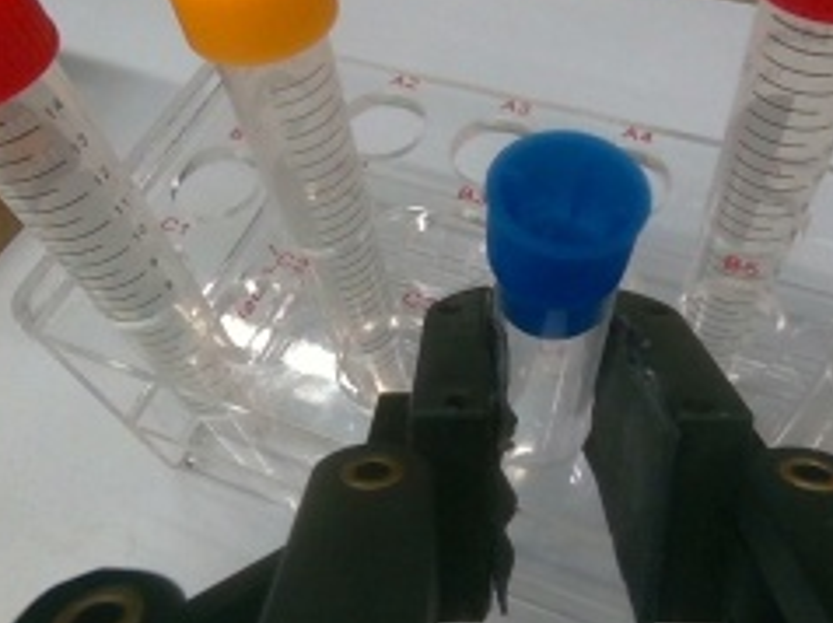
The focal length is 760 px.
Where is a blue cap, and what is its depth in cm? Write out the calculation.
Position in the image: (568, 183)
Edge pixels: (488, 234), (638, 234)
Apparent span = 638 - 488 = 150 px
Physical span ≈ 1.2 cm
Depth = focal length × physical span / apparent span = 760 × 1.2 / 150 = 6.1 cm
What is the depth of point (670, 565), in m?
0.078
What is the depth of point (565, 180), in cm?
6.5
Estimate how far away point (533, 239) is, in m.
0.062
